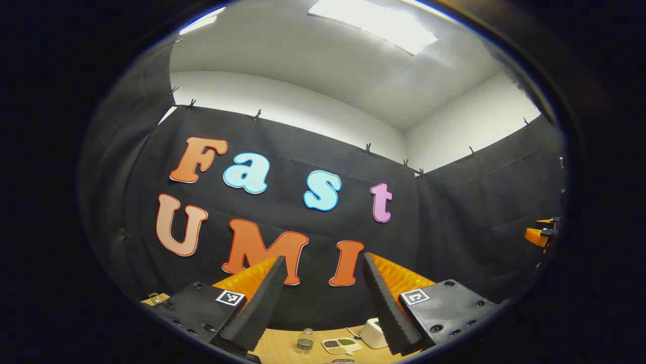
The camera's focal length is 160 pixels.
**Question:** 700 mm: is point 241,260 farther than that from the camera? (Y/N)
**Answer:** N

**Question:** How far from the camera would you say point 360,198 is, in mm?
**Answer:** Its depth is about 773 mm.

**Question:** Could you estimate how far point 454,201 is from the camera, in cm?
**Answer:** Estimated at 68.7 cm.

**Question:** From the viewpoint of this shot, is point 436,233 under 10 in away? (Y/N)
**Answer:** N

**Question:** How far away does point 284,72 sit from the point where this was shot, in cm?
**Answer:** It's about 133.7 cm away.

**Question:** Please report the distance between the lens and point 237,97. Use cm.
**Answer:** 114.5 cm.

